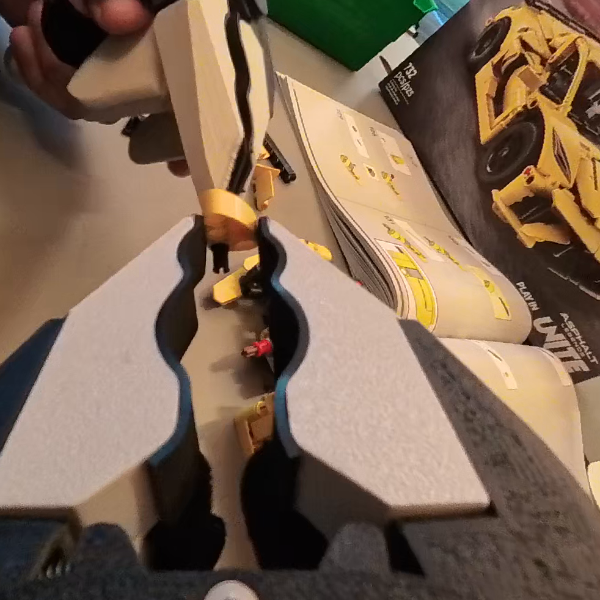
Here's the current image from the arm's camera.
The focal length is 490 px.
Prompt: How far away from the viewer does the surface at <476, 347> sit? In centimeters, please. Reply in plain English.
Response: From the lens, the surface at <476, 347> is about 36.3 centimeters away.

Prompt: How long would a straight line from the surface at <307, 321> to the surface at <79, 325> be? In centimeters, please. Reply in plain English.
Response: Measured in 3D, the distance from the surface at <307, 321> to the surface at <79, 325> is 4.3 centimeters.

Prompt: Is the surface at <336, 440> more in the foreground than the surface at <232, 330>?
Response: yes

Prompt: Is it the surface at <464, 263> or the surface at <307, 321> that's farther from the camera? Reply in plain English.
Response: In this photo, of the surface at <464, 263> and the surface at <307, 321>, the more distant one is the surface at <464, 263>.

